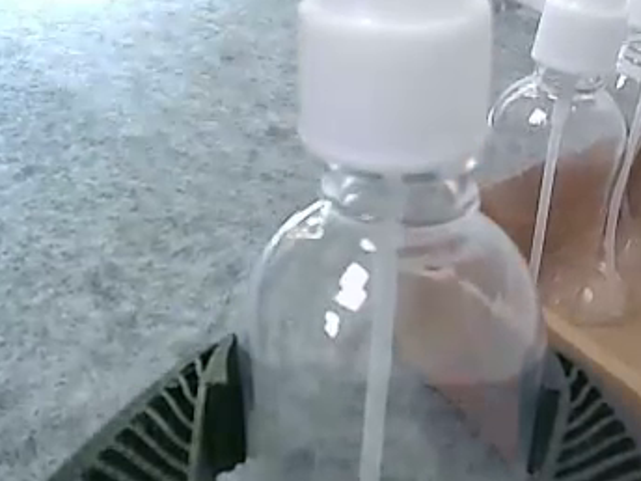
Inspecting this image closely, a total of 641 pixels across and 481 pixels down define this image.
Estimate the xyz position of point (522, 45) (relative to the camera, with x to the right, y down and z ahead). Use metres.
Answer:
(0.129, -0.125, 0.524)

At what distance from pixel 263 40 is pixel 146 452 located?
42.4cm

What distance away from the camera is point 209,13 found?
528 millimetres

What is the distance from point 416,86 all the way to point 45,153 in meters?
0.325

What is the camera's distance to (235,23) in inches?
20.46

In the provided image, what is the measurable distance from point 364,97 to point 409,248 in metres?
0.023

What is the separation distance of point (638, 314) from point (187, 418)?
0.252 m

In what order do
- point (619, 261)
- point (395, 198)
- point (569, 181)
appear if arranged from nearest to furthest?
point (395, 198)
point (569, 181)
point (619, 261)

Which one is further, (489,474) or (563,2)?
(563,2)

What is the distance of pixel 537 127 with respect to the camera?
0.241 meters

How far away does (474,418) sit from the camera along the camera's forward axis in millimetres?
114

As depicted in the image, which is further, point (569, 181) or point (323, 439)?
point (569, 181)

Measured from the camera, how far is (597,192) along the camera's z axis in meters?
0.265

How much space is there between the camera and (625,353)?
302 millimetres

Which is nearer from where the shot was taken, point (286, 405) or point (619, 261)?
point (286, 405)

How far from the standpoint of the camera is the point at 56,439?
0.852ft

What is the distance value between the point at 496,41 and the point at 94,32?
0.245 meters

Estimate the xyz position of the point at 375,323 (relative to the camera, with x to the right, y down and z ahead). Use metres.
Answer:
(0.007, 0.010, 0.106)

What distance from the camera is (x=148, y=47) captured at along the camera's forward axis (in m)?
0.482

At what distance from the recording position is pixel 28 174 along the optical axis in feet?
1.213

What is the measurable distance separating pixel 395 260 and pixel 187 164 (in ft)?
0.952

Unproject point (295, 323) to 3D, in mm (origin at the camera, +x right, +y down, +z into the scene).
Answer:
(-3, 11, 111)

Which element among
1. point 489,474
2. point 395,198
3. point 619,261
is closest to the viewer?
point 395,198
